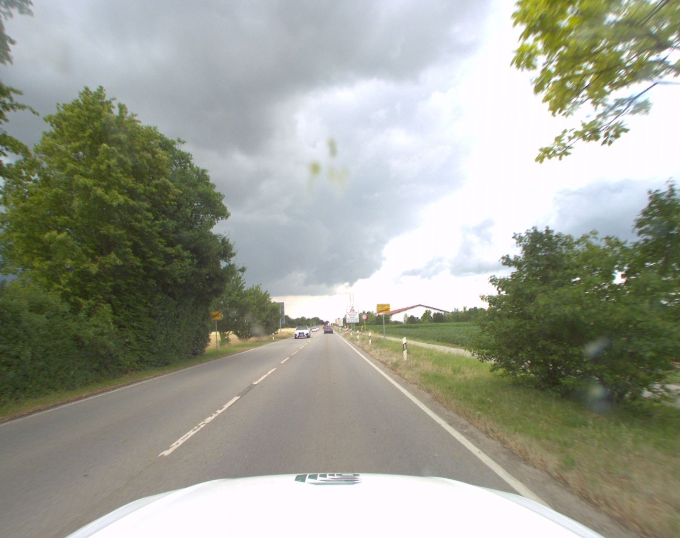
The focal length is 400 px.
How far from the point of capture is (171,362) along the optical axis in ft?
58.6

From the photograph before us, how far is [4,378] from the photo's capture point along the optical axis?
8.61m

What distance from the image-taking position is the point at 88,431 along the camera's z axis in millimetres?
5705

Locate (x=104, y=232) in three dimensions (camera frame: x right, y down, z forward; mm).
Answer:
(-8356, -1210, 13862)

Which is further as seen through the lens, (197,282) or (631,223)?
(197,282)

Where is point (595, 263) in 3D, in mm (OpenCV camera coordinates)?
(3502, -43, 5700)

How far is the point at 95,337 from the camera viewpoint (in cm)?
1177

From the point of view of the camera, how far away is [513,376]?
29.5ft

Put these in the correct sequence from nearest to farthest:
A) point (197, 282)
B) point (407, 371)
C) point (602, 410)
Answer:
1. point (602, 410)
2. point (407, 371)
3. point (197, 282)

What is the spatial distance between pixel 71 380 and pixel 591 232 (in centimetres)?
1308

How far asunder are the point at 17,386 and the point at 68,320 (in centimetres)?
228

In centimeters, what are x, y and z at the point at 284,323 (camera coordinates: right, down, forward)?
(-944, 917, 6491)

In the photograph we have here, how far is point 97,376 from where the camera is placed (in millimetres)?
12148

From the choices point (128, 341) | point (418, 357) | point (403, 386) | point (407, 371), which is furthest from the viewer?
point (418, 357)

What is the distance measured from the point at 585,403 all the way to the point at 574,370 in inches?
24.7

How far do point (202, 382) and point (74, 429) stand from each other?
5.51m

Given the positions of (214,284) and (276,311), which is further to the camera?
(276,311)

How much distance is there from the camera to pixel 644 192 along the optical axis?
5703mm

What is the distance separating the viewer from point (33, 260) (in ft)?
38.3

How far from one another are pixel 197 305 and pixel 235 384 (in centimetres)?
1258

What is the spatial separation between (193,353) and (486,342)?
59.7ft

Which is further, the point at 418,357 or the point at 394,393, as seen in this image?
the point at 418,357

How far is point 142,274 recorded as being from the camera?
47.4 feet
